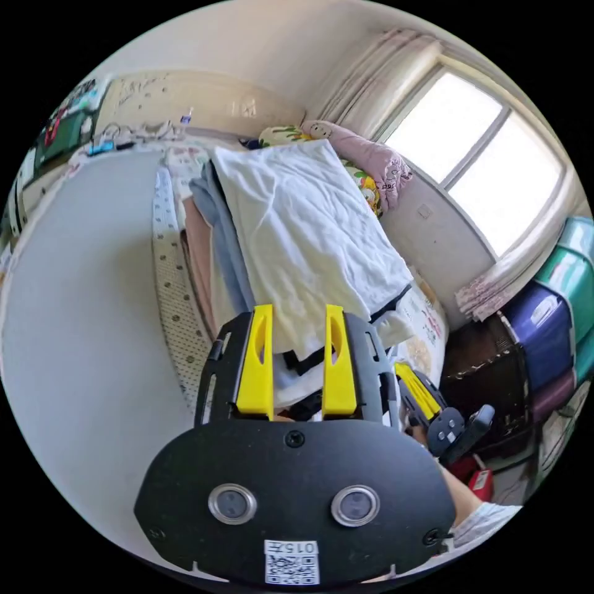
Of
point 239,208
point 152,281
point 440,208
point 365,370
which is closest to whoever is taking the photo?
point 365,370

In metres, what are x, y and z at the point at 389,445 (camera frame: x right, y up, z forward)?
(0.030, -0.047, 0.041)

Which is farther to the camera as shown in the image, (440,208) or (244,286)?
(440,208)

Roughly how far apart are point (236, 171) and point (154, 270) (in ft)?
0.649

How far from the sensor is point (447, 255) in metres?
0.916

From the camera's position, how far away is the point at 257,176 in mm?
176

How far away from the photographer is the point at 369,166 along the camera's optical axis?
719 mm

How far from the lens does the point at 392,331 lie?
0.241m

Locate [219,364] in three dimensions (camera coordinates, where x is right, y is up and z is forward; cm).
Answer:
(-3.9, -3.0, 7.5)

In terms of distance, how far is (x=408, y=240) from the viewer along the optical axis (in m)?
1.087

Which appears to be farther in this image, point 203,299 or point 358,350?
point 203,299

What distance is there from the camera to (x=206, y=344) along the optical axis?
0.694 ft

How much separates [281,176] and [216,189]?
8.8 cm

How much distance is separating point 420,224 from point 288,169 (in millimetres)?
1246

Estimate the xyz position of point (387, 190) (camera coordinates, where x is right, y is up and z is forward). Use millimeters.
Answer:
(524, 675, 838)

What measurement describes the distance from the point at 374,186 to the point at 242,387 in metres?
1.061

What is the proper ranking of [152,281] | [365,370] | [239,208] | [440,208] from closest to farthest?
1. [365,370]
2. [239,208]
3. [152,281]
4. [440,208]

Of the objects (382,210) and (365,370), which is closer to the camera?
(365,370)

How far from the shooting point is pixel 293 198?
0.185 metres

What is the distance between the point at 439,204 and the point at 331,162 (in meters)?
1.215

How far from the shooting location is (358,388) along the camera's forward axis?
6.6 cm

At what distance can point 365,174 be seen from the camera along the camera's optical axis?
73.2 cm

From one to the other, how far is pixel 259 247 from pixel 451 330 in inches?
54.15
